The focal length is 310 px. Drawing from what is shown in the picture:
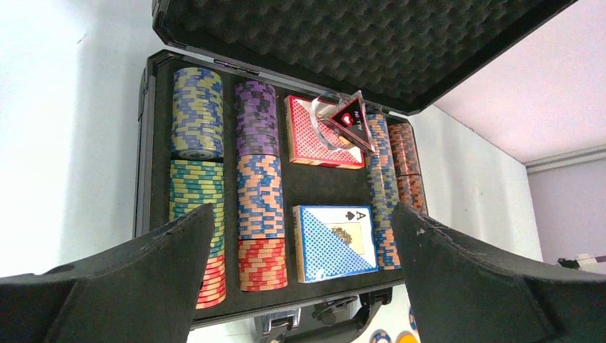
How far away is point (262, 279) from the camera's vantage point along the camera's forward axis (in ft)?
0.750

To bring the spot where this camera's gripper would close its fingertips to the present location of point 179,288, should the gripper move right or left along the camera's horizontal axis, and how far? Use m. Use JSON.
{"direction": "left", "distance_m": 0.043}

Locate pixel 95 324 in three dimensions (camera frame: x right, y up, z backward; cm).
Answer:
(-4.5, -3.3, -6.5)

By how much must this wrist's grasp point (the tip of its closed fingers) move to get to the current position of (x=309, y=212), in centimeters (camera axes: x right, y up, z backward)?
(0.6, -1.7, -12.5)

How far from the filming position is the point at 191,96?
229mm

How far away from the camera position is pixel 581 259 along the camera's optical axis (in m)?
0.398

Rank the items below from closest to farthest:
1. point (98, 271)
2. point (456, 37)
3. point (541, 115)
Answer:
point (98, 271) < point (456, 37) < point (541, 115)

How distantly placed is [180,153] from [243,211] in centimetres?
6.4

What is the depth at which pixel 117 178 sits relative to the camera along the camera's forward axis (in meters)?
0.244

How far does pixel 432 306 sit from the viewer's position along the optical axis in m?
0.102

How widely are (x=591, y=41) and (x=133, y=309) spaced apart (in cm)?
60.3

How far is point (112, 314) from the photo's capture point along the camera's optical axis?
7.1 cm

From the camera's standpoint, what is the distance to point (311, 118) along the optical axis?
11.85 inches

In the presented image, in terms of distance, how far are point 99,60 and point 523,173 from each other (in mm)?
917

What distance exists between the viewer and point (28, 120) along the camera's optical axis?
21.9 centimetres

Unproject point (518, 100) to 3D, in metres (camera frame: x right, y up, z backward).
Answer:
(0.393, 0.132, -0.561)

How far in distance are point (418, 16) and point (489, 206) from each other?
47.6 cm

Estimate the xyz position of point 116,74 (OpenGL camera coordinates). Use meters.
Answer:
(-0.163, 0.084, -0.262)

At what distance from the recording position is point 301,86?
31.7 cm

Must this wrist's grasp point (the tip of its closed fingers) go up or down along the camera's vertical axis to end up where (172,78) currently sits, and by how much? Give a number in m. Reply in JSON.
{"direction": "up", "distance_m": 0.091}

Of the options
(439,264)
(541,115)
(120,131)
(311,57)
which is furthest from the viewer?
(541,115)

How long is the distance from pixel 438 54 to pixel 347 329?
315 mm

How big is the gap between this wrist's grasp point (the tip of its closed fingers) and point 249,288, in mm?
112

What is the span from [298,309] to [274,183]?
109 mm

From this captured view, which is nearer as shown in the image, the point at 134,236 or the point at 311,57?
the point at 134,236

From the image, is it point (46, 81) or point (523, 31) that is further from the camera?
point (523, 31)

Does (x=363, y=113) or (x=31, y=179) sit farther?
(x=363, y=113)
